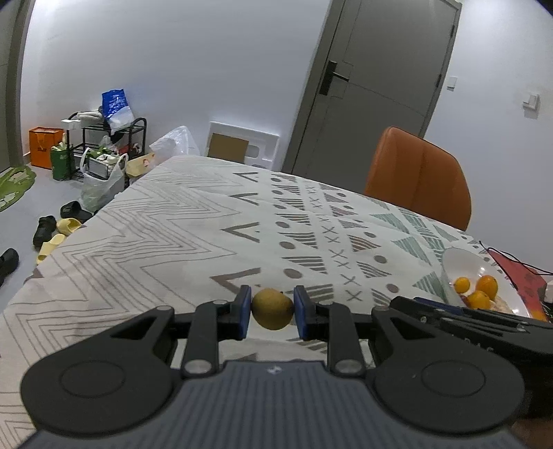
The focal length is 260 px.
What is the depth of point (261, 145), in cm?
161.1
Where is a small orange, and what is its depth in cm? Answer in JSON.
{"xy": [486, 284], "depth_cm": 28.0}
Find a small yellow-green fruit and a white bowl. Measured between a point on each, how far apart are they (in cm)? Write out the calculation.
Small yellow-green fruit: at (271, 306), depth ≈ 12.6 cm
White bowl: at (459, 262), depth ≈ 32.0 cm
Gap across the image ≈ 28.9 cm
Depth gap = 32.0 − 12.6 = 19.4 cm
Distance = √(gap across the image² + depth gap²) = √(28.9² + 19.4²) = 34.8 cm
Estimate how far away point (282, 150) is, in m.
1.643
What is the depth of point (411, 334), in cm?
7.7
